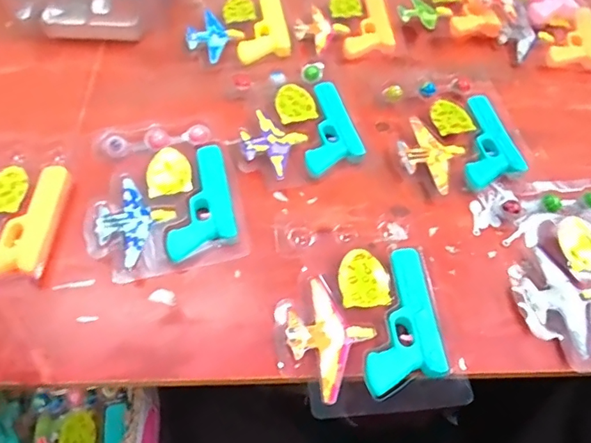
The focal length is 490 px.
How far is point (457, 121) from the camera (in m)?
0.498
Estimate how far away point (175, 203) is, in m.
0.444
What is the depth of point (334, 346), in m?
0.379
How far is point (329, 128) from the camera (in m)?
0.496
